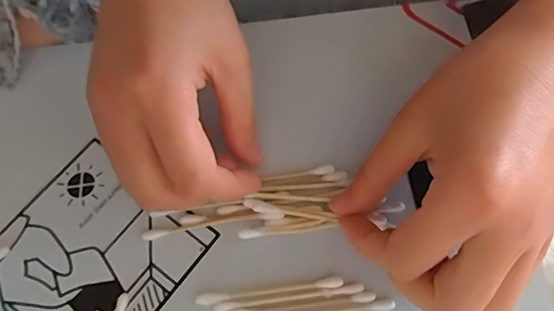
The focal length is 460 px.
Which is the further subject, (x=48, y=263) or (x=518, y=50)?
(x=48, y=263)

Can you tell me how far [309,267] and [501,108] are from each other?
11.8cm

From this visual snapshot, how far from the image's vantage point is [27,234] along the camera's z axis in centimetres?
24.6

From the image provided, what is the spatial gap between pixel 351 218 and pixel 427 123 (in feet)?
0.199

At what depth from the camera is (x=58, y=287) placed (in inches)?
9.36

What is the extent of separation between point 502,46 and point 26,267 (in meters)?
0.247

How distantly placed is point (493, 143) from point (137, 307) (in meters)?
0.178

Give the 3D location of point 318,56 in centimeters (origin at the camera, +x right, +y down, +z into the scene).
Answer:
(2.6, -6.1, 28.0)

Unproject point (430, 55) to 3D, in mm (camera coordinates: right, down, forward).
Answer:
(93, -60, 271)

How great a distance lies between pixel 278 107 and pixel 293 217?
69 millimetres

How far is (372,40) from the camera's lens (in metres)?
0.279

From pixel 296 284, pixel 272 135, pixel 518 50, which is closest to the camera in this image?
pixel 518 50

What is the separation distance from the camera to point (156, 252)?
0.788 feet

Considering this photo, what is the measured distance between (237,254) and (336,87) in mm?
112

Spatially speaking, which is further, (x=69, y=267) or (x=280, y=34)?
(x=280, y=34)

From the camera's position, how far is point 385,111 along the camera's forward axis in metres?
0.268

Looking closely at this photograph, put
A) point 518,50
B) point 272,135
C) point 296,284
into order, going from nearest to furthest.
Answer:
point 518,50
point 296,284
point 272,135

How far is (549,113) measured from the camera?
0.183m

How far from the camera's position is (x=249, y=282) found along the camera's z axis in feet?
0.766

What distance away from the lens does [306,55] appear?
0.916 feet

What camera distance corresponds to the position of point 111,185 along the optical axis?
9.94 inches

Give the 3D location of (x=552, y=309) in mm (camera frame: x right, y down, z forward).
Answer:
(136, 75, 230)

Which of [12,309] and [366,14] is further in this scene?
[366,14]
